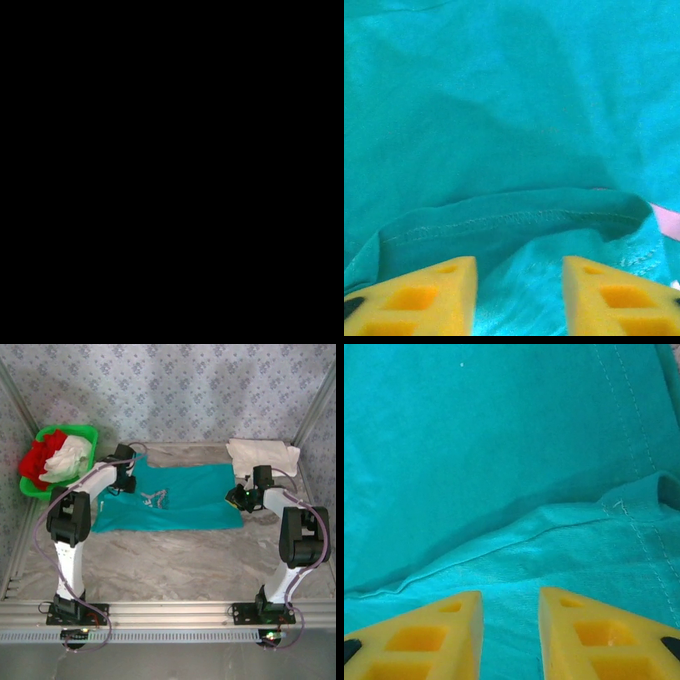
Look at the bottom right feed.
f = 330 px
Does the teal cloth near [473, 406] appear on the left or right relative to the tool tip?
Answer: Left.
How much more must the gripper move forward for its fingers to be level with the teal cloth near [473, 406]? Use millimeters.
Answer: 84 millimeters.
